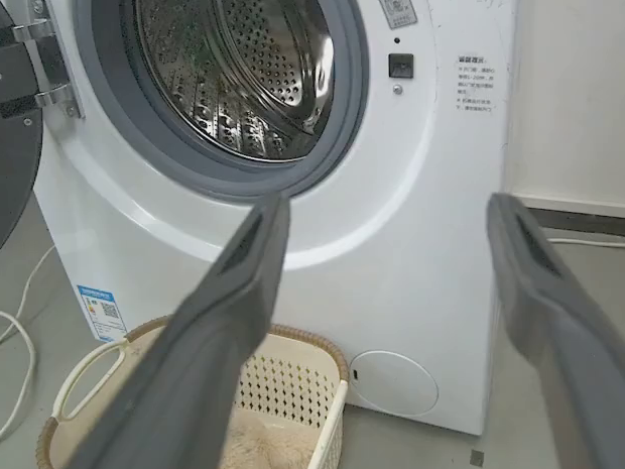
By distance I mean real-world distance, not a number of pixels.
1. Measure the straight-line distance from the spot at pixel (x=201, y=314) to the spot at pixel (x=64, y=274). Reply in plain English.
Between the spot at pixel (x=201, y=314) and the spot at pixel (x=64, y=274), the distance is 108.7 cm.
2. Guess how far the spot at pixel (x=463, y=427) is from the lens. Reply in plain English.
In this image, the depth of the spot at pixel (x=463, y=427) is roughly 61.6 cm.
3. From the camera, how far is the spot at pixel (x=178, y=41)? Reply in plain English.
The z-distance from the camera to the spot at pixel (x=178, y=41) is 65.5 cm.
